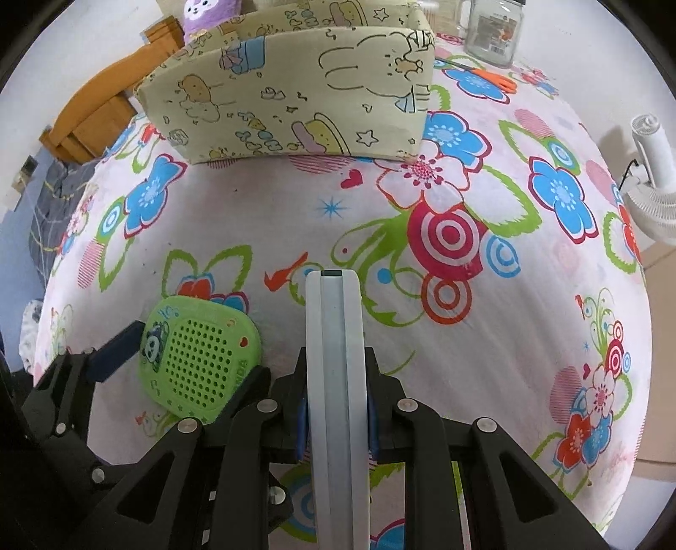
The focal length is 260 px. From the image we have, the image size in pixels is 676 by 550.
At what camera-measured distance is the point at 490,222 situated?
0.142 m

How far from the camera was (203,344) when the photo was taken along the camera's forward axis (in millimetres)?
132

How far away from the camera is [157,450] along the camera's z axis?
0.168ft

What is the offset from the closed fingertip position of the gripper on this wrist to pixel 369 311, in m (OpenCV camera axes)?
(0.016, -0.025, 0.006)

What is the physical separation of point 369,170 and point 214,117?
114 millimetres

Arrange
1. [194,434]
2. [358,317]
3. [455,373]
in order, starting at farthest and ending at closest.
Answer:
[455,373]
[358,317]
[194,434]

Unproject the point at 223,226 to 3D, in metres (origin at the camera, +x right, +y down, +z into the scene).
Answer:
(-0.077, -0.043, 0.163)

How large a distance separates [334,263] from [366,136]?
8.2 centimetres

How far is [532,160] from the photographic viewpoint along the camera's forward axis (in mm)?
154

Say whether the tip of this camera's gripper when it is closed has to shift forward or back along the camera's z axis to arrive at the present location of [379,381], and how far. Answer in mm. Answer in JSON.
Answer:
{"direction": "back", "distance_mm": 38}

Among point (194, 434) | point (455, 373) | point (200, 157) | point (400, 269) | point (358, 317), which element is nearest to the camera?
point (194, 434)

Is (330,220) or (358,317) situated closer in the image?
(358,317)

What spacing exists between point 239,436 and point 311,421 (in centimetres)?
2.6

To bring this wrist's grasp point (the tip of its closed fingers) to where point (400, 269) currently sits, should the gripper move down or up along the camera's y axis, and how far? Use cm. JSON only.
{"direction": "up", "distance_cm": 4.8}

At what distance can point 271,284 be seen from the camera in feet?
0.478

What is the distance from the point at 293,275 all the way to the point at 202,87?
0.436 feet

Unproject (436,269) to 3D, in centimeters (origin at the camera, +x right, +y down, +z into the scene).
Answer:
(5.6, -1.1, 13.7)

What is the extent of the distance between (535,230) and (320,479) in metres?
0.188

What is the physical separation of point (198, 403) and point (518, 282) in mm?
199

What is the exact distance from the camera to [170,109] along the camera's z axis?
0.120 meters

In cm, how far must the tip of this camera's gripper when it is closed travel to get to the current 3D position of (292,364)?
2.4

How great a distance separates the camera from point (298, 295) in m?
0.142

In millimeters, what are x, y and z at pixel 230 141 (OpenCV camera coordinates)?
(-77, -109, 157)

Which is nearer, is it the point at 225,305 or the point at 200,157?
the point at 225,305

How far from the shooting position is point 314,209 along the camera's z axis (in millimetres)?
158

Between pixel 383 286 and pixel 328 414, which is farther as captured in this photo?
pixel 383 286

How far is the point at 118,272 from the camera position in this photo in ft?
0.550
